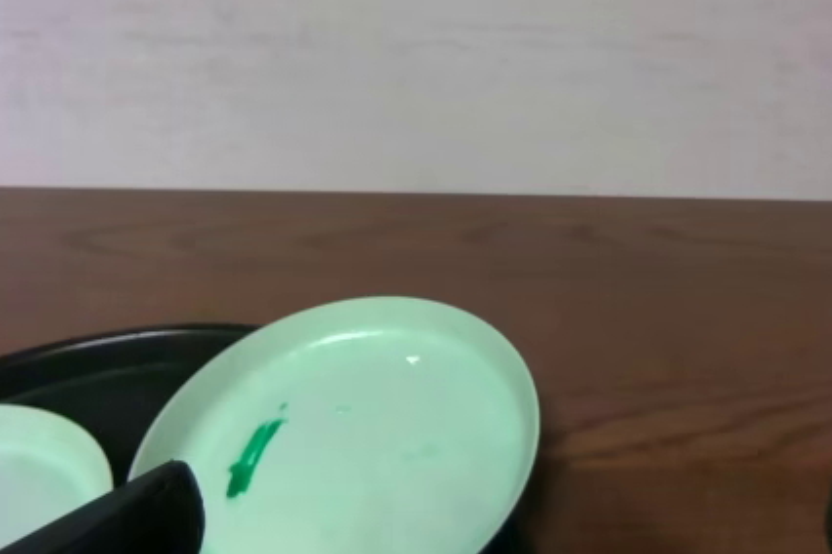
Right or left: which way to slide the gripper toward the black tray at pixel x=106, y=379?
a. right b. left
b.
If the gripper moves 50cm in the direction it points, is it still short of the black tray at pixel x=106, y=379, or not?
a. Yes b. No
b.
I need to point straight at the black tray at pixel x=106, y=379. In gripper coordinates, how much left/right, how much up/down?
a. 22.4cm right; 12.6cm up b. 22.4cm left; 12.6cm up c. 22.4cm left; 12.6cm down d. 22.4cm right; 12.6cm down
c.
